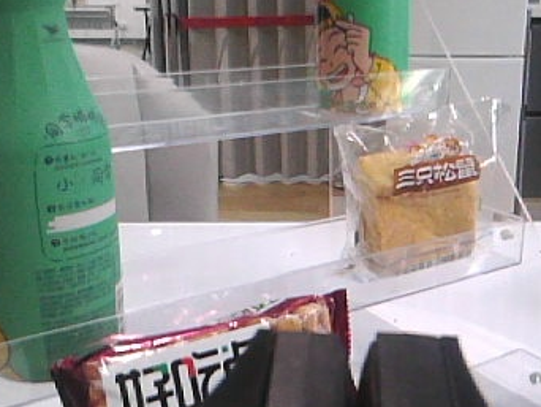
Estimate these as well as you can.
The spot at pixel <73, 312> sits 368 millimetres from the camera.
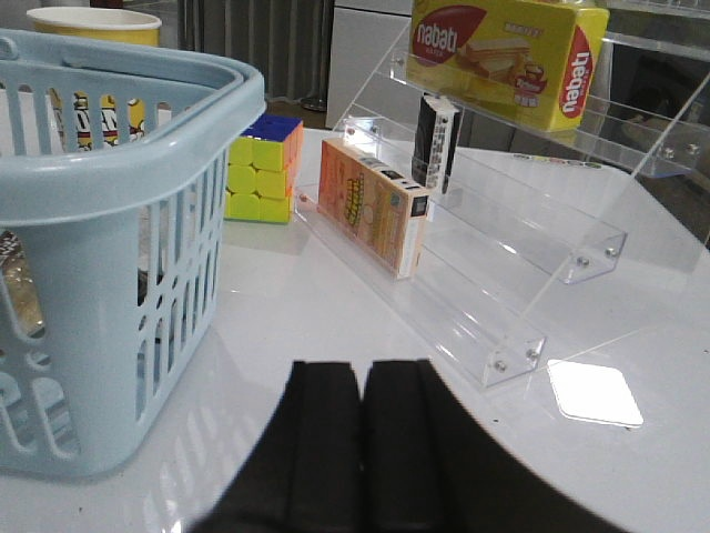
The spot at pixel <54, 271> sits 203 millimetres from the camera.
